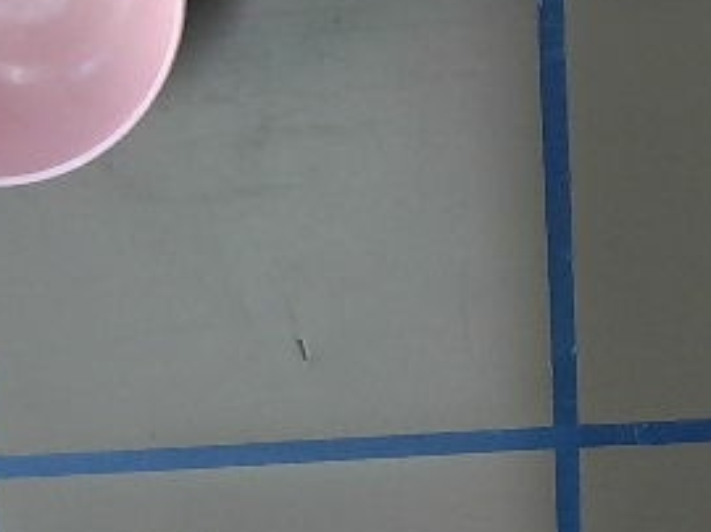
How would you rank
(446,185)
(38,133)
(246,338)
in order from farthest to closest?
(246,338) > (446,185) > (38,133)

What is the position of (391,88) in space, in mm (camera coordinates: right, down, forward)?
(13, -66, 449)

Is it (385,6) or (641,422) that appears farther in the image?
(641,422)

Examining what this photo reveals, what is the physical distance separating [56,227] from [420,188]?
14.0cm

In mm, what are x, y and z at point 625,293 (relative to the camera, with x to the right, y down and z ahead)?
(105, 11, 470)

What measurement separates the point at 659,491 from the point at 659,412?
0.035 m

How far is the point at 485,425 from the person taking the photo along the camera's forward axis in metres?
0.495

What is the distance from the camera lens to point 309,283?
0.480 metres

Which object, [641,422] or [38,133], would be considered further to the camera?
[641,422]

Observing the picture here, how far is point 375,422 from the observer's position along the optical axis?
0.499 m

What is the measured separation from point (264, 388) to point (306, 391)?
0.055 ft

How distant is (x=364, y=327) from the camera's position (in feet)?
1.590

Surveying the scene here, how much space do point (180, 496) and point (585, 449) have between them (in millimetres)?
166

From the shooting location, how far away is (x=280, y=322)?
0.487 meters

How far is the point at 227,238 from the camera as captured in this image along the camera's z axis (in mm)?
476

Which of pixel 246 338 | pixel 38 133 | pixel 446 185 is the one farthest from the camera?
pixel 246 338

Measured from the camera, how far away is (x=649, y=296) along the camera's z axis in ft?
1.539

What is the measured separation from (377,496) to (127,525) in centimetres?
10.3

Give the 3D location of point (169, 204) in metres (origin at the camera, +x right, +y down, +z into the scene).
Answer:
(-0.070, -0.024, 0.473)

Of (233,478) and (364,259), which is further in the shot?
(233,478)

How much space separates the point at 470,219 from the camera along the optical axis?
18.29 inches

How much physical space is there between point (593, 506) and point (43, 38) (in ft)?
0.925

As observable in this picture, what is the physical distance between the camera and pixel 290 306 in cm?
48.4
